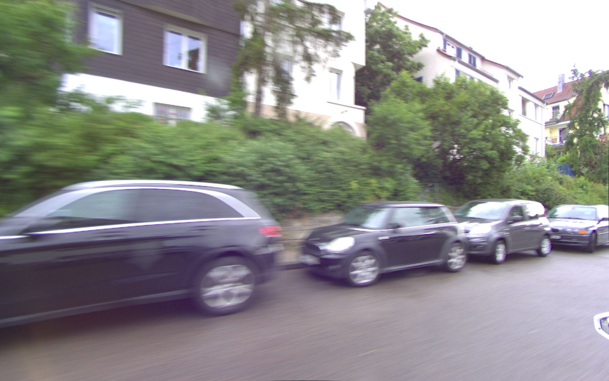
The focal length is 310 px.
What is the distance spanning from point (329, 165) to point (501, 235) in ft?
15.7

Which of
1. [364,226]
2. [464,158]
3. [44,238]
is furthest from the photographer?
[464,158]

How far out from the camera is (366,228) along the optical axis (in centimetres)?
564

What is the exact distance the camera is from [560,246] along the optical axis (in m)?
10.1

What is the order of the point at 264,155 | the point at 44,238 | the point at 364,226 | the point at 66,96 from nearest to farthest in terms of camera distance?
1. the point at 44,238
2. the point at 364,226
3. the point at 264,155
4. the point at 66,96

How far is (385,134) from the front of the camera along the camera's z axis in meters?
10.2

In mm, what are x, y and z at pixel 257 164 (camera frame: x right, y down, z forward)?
(-1266, -689, 7990)

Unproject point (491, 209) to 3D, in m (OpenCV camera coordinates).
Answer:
(5.52, 0.49, 9.34)

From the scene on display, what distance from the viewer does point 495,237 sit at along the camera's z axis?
24.9 feet

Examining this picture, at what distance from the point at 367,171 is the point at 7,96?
32.0 feet

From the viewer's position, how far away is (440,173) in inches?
641

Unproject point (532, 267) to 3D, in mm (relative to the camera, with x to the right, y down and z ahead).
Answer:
(4995, 1596, 6916)

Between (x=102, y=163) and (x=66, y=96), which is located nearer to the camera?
(x=102, y=163)

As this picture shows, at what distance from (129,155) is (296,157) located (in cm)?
459

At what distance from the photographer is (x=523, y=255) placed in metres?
8.36

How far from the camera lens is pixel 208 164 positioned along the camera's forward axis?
7783mm

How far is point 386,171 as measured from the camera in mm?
11072

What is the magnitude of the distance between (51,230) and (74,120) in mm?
4129

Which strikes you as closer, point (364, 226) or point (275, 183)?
point (364, 226)

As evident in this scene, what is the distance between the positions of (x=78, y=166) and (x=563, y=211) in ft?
49.7

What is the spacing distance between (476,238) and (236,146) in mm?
6226

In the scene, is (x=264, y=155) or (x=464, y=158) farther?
(x=464, y=158)

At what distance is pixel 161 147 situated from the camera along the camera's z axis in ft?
22.9
